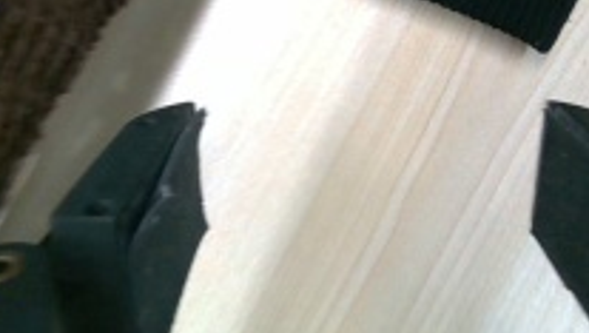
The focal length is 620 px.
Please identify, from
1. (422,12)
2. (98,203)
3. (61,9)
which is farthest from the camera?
(422,12)

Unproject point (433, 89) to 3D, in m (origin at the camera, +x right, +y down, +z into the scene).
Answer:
(0.046, -0.025, 0.198)

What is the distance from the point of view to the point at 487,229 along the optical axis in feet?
0.66

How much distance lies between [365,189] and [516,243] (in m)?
0.05

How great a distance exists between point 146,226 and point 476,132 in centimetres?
14.7

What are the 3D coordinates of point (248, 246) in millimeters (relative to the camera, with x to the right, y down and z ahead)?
(-15, 26, 204)

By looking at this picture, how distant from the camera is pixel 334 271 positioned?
0.669ft

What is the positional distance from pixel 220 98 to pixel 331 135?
38 mm

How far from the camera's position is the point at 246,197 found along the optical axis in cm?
20.3

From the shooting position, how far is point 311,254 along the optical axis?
20.4 centimetres

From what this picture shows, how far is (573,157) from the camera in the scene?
9.1 cm

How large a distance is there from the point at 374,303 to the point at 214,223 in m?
0.06

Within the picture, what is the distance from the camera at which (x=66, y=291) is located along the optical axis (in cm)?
7.2

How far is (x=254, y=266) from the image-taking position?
0.20 meters

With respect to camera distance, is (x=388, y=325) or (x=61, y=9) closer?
(x=61, y=9)

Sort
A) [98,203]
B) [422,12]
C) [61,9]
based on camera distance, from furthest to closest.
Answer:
[422,12]
[61,9]
[98,203]

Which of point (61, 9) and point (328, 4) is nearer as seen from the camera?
point (61, 9)

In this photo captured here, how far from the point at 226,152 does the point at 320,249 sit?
4.4 cm

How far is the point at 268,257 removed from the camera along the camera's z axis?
0.20 metres

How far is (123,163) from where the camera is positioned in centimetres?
8.2

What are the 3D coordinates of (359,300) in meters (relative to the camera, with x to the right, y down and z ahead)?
(0.022, 0.043, 0.205)

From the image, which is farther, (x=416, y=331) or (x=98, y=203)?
(x=416, y=331)

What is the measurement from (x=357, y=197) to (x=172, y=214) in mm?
122
